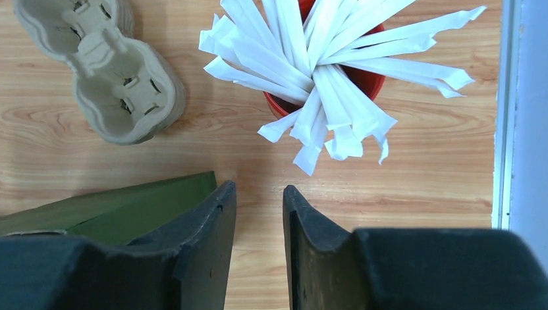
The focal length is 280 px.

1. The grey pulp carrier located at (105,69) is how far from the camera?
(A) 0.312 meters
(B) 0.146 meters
A
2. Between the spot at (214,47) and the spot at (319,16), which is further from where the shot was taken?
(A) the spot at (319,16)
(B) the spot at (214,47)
A
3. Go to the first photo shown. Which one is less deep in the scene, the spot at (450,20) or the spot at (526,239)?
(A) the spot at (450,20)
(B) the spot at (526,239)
A
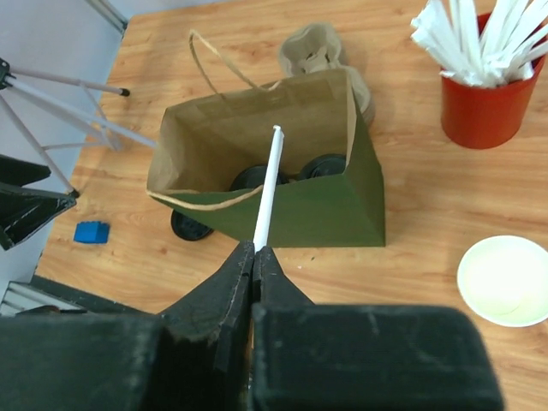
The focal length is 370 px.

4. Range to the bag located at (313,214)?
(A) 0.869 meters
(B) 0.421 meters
B
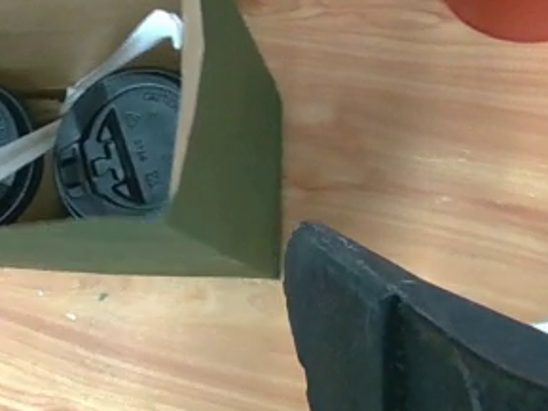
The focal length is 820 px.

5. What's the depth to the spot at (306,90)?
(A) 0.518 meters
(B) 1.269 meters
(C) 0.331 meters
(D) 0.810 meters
A
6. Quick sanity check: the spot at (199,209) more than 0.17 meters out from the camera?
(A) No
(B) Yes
B
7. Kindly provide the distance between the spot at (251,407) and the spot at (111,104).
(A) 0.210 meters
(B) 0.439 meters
A
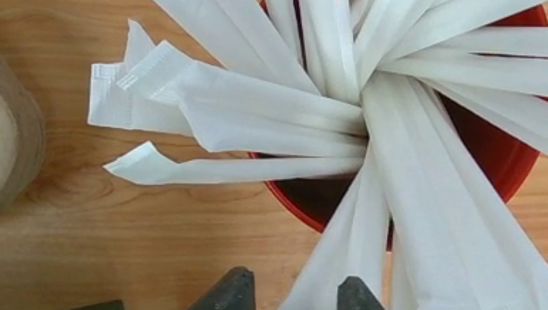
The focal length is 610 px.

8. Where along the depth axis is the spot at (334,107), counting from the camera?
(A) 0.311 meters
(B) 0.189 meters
B
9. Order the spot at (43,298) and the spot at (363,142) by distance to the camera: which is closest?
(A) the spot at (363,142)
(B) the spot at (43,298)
A
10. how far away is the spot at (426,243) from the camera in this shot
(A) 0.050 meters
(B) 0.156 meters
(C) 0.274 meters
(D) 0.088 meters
B
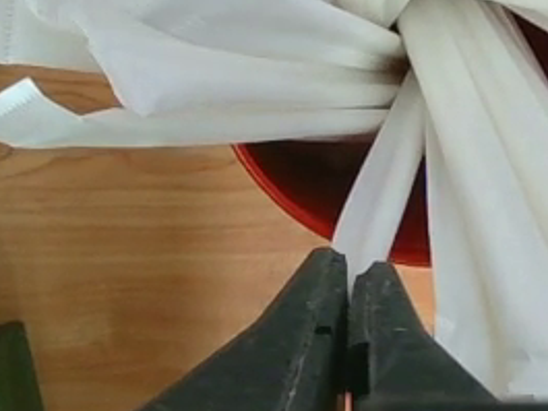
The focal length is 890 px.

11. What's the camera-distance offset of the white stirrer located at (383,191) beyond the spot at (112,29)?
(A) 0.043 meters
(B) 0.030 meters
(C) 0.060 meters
A
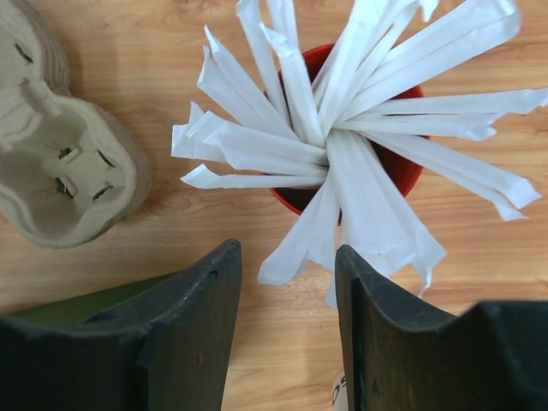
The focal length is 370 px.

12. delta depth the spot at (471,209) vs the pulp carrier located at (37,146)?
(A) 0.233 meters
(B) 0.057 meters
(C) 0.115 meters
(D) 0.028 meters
B
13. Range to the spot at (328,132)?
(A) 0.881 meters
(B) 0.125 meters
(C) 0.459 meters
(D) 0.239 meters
D
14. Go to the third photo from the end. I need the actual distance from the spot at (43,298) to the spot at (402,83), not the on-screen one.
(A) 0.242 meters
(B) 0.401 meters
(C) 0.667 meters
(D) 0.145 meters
A
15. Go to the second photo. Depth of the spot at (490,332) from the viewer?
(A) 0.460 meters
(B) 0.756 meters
A
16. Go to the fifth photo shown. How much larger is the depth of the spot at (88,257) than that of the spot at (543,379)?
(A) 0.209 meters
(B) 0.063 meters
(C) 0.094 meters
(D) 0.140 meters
A
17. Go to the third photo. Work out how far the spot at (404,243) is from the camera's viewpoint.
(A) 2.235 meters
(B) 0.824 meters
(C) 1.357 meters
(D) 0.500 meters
D
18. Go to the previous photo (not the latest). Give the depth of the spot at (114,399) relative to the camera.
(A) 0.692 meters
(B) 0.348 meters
B
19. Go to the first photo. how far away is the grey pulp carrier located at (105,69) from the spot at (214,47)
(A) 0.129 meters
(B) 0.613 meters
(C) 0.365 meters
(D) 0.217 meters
D
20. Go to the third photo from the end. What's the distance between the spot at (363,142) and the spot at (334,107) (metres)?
0.020 meters.
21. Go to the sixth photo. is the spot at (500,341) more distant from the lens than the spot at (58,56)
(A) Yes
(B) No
B
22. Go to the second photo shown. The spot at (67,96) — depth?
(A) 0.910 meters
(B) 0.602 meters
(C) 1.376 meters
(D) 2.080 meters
A
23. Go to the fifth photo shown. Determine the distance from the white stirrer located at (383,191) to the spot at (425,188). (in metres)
0.011 meters.
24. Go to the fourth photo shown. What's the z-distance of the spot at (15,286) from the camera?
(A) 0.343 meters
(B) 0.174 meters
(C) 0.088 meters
A
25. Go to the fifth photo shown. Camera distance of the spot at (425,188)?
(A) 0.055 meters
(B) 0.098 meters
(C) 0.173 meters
C
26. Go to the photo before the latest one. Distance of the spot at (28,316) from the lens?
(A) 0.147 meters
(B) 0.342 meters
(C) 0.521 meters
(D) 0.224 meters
B
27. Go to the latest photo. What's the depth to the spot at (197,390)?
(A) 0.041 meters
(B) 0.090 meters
B
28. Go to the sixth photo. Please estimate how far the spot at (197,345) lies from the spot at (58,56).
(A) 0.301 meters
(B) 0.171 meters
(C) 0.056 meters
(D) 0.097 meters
A
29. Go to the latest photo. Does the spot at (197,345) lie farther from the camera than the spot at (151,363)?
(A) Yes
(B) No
A
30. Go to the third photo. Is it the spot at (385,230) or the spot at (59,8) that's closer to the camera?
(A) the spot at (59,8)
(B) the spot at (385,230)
A
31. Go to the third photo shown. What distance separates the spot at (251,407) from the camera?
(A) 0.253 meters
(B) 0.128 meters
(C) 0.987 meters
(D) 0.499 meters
D
